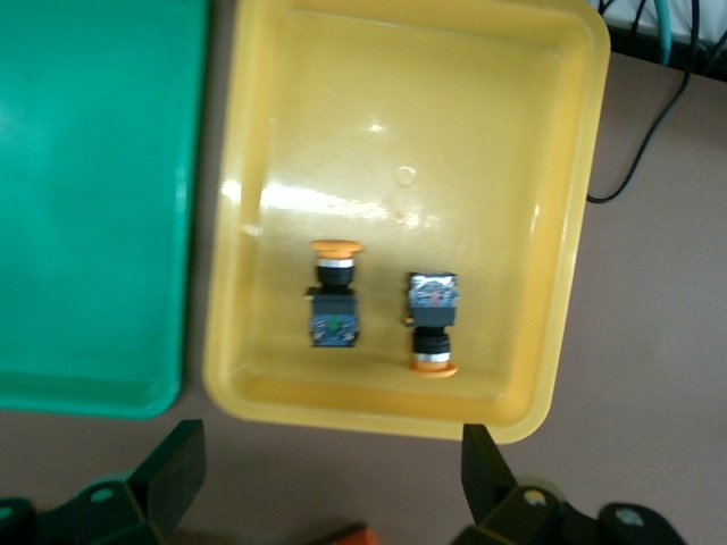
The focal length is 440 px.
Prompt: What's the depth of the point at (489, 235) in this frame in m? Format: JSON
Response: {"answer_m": 0.352}

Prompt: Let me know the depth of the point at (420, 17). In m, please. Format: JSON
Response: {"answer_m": 0.326}

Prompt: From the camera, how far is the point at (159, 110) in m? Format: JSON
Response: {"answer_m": 0.330}

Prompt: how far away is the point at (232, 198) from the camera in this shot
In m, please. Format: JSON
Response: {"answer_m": 0.314}

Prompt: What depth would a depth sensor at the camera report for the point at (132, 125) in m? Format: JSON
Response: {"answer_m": 0.330}

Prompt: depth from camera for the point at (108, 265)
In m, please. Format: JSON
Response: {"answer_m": 0.339}

